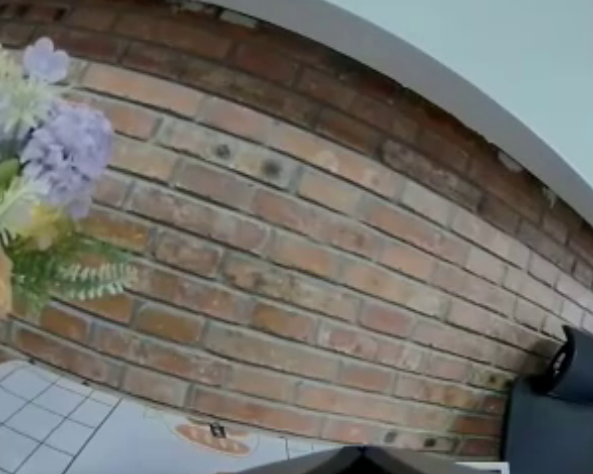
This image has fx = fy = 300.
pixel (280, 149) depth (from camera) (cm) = 50.7
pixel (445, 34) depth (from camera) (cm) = 40.2
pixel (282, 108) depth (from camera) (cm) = 51.1
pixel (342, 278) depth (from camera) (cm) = 50.5
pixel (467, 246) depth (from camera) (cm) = 53.6
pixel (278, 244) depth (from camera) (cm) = 49.8
